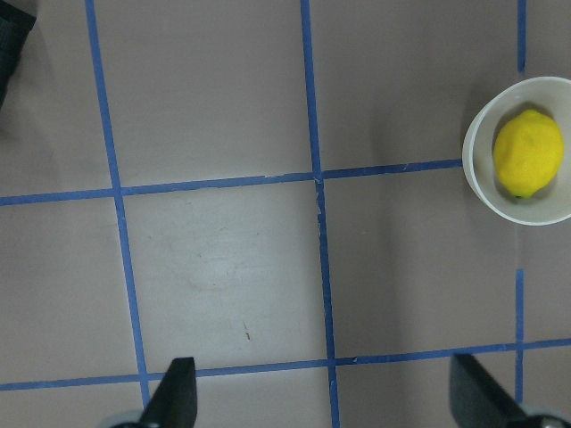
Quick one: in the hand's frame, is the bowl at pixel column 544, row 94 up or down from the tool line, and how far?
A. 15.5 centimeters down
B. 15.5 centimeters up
B
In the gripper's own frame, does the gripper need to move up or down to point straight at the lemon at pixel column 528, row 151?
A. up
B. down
A
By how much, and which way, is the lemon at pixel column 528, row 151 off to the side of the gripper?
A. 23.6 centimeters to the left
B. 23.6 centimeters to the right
B
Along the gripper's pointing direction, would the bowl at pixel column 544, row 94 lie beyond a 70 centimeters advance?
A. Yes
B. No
B
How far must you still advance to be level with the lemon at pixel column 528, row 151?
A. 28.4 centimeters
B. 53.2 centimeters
A
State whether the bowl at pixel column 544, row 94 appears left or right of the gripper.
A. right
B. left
A
